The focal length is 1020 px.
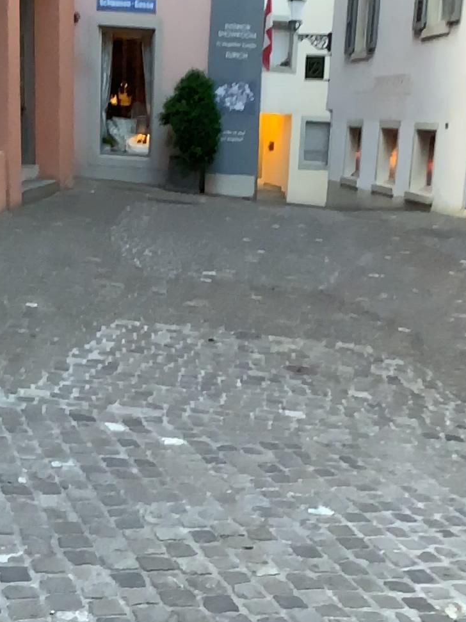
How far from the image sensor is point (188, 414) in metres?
4.36

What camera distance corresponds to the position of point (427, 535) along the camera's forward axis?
3.41m

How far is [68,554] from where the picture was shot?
2.83 meters

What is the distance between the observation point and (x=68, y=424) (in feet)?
13.1

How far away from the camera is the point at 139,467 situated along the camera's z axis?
363cm

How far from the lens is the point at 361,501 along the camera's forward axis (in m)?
3.62
